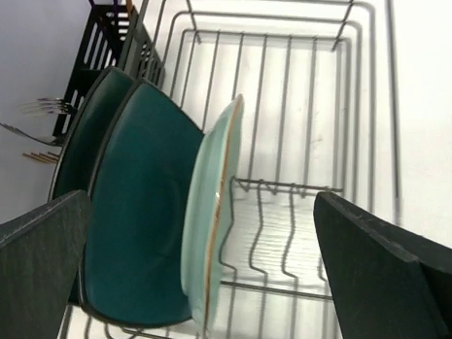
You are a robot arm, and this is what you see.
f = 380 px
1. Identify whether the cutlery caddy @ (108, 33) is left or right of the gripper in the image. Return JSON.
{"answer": "left"}
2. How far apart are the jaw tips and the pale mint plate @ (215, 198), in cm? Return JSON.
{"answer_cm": 8.4}
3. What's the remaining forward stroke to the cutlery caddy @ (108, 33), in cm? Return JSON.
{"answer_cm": 27.8}
